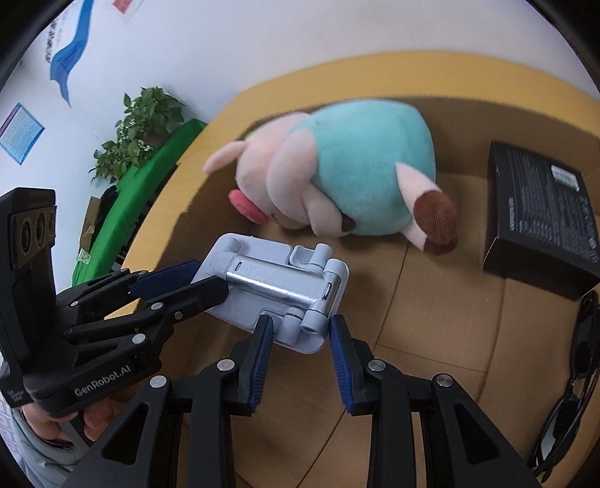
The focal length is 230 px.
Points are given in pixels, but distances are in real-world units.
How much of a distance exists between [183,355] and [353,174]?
0.226 metres

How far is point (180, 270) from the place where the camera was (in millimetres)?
150

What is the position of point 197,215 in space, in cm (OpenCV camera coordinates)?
(-9.4, -4.2, 19.4)

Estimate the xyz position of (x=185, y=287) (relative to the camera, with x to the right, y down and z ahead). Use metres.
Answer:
(-0.066, 0.015, 0.121)

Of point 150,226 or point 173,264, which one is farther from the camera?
point 150,226

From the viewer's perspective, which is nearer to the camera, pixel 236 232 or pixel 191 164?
pixel 236 232

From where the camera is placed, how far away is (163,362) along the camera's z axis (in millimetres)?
185

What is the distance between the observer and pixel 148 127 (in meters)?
0.707

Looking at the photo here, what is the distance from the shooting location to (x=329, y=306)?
11.8 centimetres

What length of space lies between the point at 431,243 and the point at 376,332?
69 millimetres

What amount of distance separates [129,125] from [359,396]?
1188 mm

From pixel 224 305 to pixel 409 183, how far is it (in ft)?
0.424

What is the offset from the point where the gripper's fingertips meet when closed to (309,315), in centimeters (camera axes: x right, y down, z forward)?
(0.4, -0.9, -1.4)

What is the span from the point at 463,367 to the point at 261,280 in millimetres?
140

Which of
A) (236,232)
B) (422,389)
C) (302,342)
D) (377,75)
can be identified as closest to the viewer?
(422,389)

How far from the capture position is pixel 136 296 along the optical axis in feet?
0.420

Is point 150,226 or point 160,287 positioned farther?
point 150,226

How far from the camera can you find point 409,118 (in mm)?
101

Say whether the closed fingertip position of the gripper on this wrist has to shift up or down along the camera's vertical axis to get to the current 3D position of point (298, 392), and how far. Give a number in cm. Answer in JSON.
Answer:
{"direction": "down", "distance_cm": 5.9}

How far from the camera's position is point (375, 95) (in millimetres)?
279

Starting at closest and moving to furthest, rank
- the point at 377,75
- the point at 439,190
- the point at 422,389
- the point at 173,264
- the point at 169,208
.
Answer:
1. the point at 422,389
2. the point at 439,190
3. the point at 173,264
4. the point at 377,75
5. the point at 169,208

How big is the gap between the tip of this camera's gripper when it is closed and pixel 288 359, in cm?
5.3

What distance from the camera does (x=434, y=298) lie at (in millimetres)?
136

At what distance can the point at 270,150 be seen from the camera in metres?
0.138

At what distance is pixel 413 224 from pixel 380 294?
5.6cm

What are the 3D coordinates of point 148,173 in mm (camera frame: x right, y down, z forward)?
(-639, -371, 771)

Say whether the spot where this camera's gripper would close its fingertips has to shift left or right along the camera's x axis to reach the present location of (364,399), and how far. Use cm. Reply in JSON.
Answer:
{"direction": "right", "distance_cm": 1.9}
